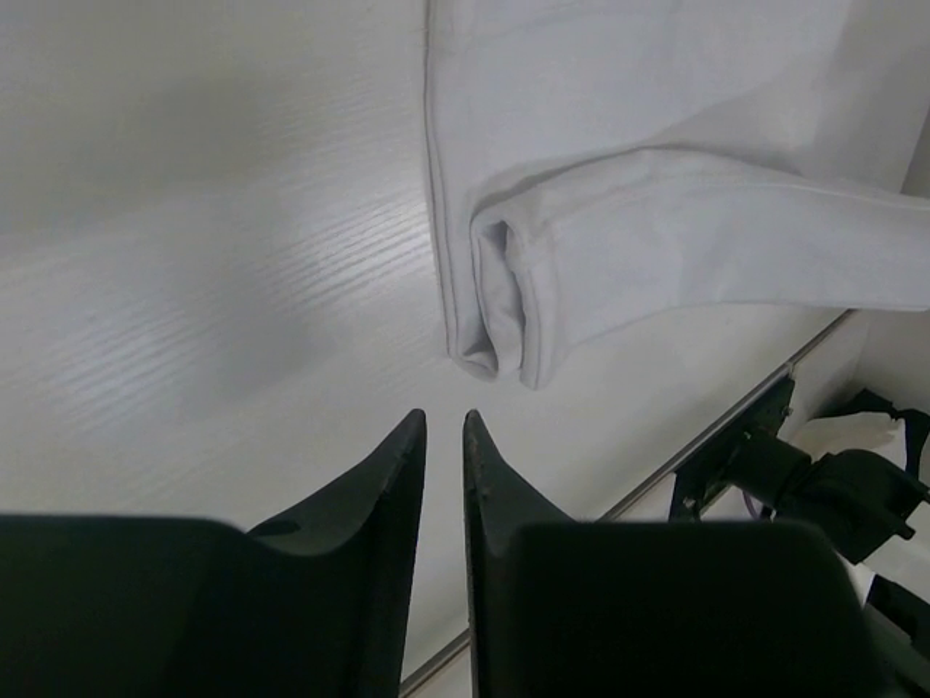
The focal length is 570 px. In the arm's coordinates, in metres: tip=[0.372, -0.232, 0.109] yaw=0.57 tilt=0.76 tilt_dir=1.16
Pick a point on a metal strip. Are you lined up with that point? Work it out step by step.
Metal strip: at (457, 647)
Spot straight below the gripper: (294, 304)
Error right in the picture: about 0.085 m
Error up in the picture: about -0.291 m
Picture right, in the arm's axes = (cos(yaw), sin(yaw)) = (cos(0.57), sin(0.57)) = (0.842, 0.540)
Picture up, in the arm's axes = (-sin(yaw), cos(yaw)) = (-0.540, 0.842)
Move = error right * picture right + error up * picture up = 0.085 * (0.842, 0.540) + (-0.291) * (-0.540, 0.842) = (0.229, -0.199) m
Target = tip + move = (0.372, -0.232) + (0.229, -0.199) = (0.601, -0.431) m
Length of the move = sqrt(0.229^2 + (-0.199)^2) = 0.303 m
Lined up (within 0.02 m)? 0.303 >= 0.02, so no
